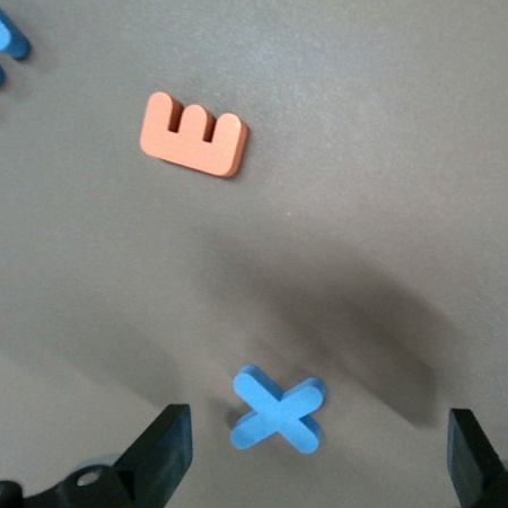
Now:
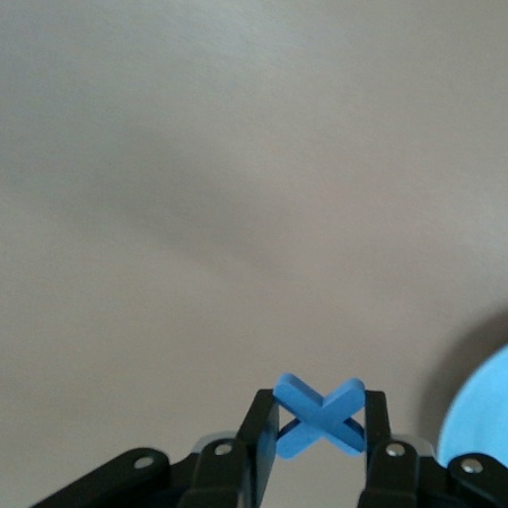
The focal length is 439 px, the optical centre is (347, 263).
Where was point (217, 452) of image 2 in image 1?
on the gripper
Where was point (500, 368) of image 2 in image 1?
out of view
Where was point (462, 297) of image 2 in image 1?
out of view
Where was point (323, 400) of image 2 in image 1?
moved
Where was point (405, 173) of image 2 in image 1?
out of view
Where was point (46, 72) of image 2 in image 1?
[370, 476]
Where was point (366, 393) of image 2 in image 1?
on the gripper
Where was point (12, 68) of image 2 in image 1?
[315, 464]
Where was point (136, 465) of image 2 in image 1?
on the gripper
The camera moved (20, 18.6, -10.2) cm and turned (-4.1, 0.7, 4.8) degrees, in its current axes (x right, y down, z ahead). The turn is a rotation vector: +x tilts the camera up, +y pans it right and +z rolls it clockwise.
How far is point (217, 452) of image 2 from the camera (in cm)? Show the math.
Match in image 1: it moves with the camera, so can't triangulate
Estimated depth ≈ 11.6 cm
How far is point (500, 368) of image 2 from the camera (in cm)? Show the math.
Match in image 1: out of view, so can't triangulate
Estimated depth ≈ 28.8 cm
